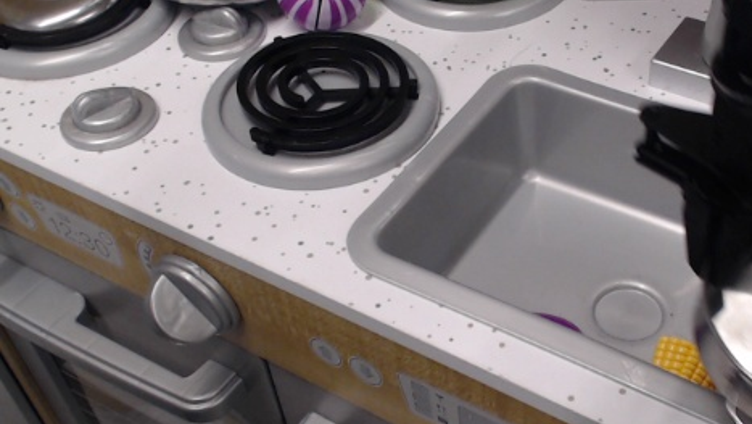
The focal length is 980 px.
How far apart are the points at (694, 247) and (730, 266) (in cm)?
1.8
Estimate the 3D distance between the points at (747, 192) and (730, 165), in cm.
2.3
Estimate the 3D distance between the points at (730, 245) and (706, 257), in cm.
2.6
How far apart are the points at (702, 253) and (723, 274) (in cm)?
1.3
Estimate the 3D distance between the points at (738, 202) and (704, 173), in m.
0.02
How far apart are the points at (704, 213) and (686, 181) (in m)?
0.01
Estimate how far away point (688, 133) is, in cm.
40.1
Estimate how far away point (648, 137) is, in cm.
42.5
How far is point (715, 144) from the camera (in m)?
0.38
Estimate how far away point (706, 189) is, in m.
0.40
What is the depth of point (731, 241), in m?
0.40
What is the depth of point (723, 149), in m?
0.38
